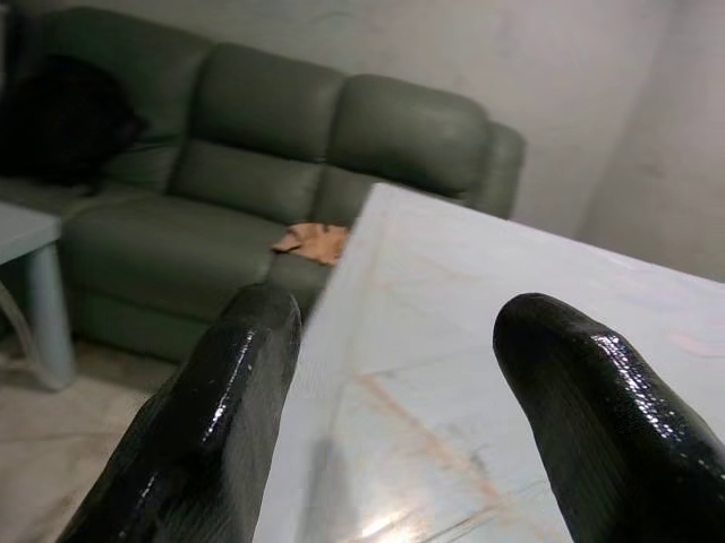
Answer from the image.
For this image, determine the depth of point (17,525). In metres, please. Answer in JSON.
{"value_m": 0.837}

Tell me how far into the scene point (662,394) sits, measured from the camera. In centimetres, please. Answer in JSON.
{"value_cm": 6.4}

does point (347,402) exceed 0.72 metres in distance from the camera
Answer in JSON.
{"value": false}

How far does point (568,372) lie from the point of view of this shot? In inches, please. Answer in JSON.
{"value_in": 2.9}

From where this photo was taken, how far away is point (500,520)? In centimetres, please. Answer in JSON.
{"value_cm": 23.5}

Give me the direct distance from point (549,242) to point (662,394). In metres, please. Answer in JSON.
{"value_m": 0.831}

